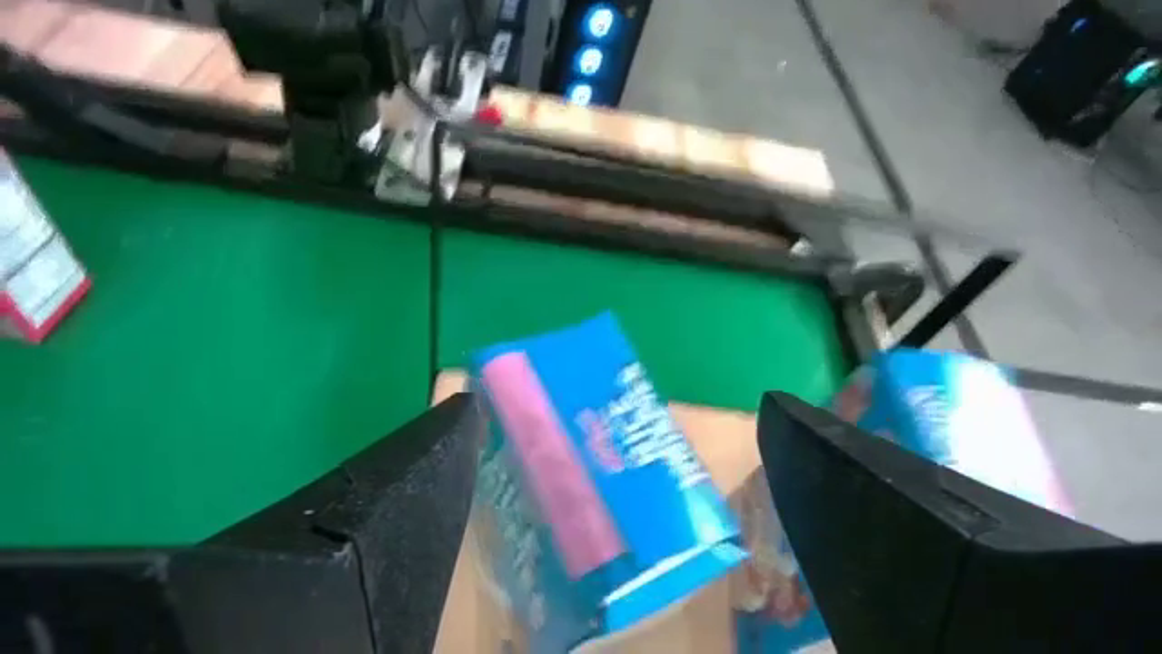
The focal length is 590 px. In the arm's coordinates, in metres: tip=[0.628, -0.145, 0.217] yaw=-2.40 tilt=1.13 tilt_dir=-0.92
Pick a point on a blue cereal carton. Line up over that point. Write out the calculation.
Blue cereal carton: at (607, 524)
Where the gripper would land: (602, 489)
Error right in the image ~ 0.002 m
Error up in the image ~ -0.007 m
Image right, in the arm's axes = (cos(yaw), sin(yaw)) = (cos(-2.40), sin(-2.40)) = (-0.737, -0.675)
Image up, in the arm's axes = (-sin(yaw), cos(yaw)) = (0.675, -0.737)
Move = error right * image right + error up * image up = 0.002 * (-0.737, -0.675) + (-0.007) * (0.675, -0.737) = (-0.006, 0.004) m
New position = tip + move = (0.628, -0.145) + (-0.006, 0.004) = (0.622, -0.141) m
Length of the move = sqrt((-0.006)**2 + 0.004**2) = 0.007 m
Lined up before the move (within 0.02 m)? 0.007 < 0.02, so yes
